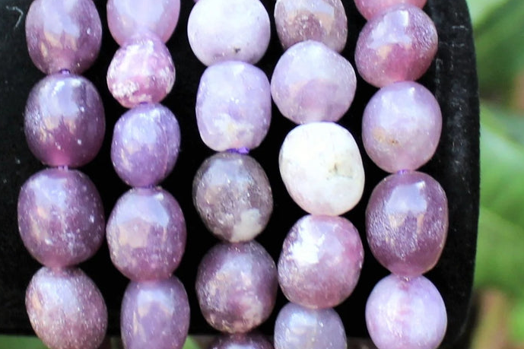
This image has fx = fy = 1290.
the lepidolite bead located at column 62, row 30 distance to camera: 15.0 centimetres
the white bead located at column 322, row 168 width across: 0.9 centimetres
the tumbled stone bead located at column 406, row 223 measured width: 1.0 centimetres
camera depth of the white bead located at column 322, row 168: 14.8 centimetres
